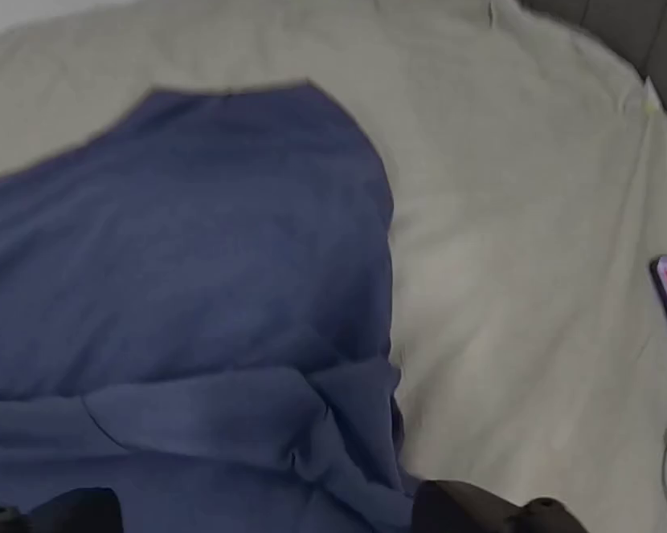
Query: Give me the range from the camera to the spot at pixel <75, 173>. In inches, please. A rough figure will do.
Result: roughly 14 inches
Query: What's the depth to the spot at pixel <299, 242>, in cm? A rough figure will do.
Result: roughly 30 centimetres
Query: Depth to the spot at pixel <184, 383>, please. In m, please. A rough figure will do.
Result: roughly 0.22 metres
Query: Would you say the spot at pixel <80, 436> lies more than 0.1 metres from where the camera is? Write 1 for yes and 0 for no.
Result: 1
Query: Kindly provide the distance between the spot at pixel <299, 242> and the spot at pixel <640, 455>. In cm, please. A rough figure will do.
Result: roughly 26 centimetres
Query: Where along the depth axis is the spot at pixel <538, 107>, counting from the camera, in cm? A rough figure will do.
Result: roughly 44 centimetres
